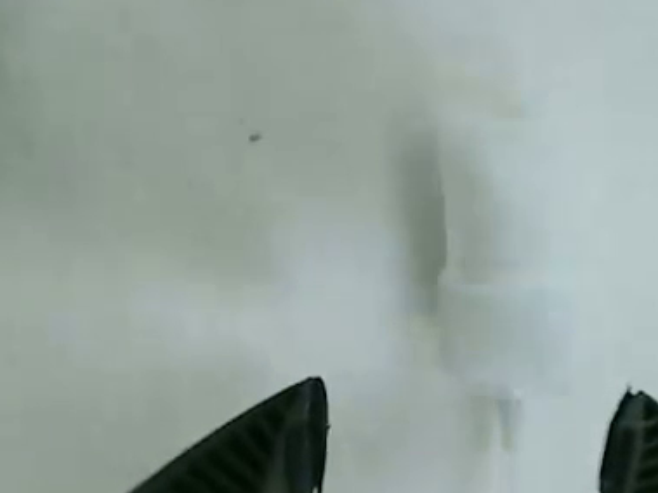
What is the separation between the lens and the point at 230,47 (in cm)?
14.5

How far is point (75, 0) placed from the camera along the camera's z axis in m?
0.143

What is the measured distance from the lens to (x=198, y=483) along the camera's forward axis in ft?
0.341

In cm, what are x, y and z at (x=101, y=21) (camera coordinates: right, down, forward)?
(-4.0, -4.0, 14.4)

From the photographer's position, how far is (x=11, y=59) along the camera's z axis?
148mm

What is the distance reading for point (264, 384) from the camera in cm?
17.0

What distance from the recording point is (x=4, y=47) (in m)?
0.147

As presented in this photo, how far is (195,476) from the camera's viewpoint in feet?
0.344

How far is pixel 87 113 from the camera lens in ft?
0.494

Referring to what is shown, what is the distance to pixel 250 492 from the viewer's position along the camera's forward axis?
0.102 metres

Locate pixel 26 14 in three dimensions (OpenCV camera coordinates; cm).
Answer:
(-5.4, -4.1, 14.5)

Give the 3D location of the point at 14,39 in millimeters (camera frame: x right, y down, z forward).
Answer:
(-56, -37, 147)
